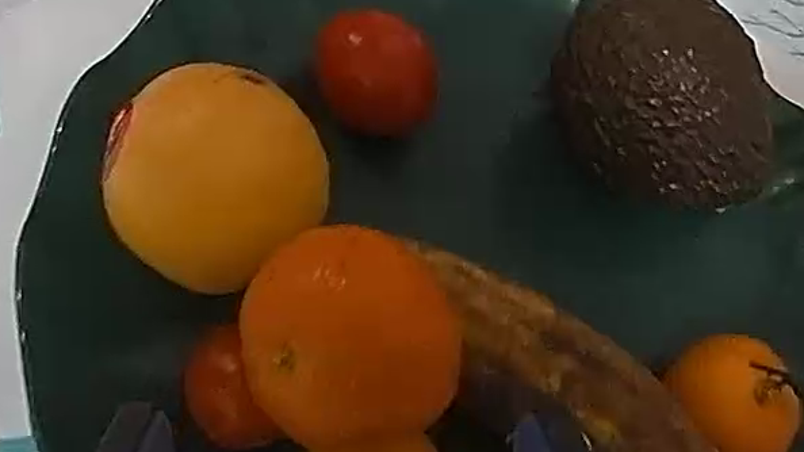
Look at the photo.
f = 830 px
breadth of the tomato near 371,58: 3.3 cm.
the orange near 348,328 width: 4.2 cm.
